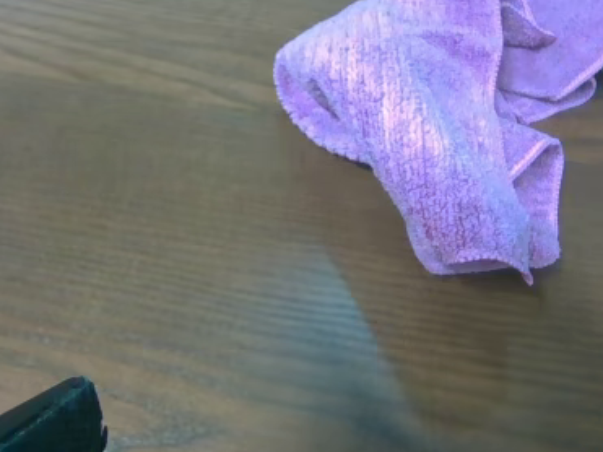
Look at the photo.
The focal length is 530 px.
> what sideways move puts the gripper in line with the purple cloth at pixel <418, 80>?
1.2 inches right, more or less.
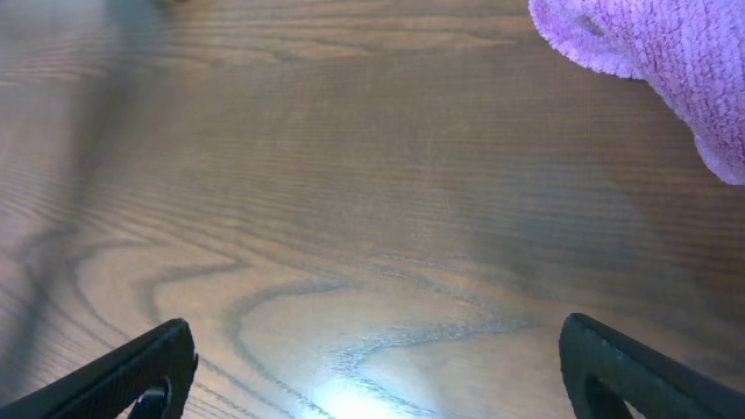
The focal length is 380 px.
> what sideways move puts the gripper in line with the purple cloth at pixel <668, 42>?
4.8 inches right, more or less.
